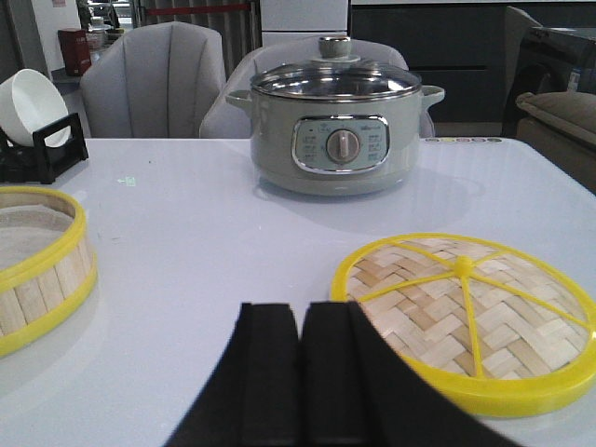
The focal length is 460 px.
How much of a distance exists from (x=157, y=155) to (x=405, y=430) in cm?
79.0

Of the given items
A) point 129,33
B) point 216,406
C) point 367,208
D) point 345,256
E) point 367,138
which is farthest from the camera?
point 129,33

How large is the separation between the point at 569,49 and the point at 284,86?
5.115 feet

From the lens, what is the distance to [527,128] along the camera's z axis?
62.16 inches

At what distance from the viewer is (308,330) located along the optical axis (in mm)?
106

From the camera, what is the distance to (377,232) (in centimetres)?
53.9

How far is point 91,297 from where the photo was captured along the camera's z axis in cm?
43.2

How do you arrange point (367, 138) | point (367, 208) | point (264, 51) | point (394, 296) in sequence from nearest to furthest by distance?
point (394, 296)
point (367, 138)
point (367, 208)
point (264, 51)

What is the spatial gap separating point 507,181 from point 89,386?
1.961 ft

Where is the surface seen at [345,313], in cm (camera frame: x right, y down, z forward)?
(1.2, 2.5, 11.2)

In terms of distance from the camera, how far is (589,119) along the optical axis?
4.241ft

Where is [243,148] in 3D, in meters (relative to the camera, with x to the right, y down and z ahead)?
(-0.093, -0.116, 0.830)

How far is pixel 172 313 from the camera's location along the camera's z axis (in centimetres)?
40.8

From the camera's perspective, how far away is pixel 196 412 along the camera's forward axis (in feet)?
0.252

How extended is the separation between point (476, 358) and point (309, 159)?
1.050ft

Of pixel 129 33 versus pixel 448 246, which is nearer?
pixel 448 246

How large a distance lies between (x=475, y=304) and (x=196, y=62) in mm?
1257

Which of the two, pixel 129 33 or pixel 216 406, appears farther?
pixel 129 33

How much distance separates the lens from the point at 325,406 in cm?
8.4

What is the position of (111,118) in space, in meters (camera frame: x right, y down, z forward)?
(-0.592, -0.303, 1.488)

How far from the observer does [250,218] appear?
0.576 meters

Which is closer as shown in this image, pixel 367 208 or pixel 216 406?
pixel 216 406

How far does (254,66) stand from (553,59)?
1.402 m
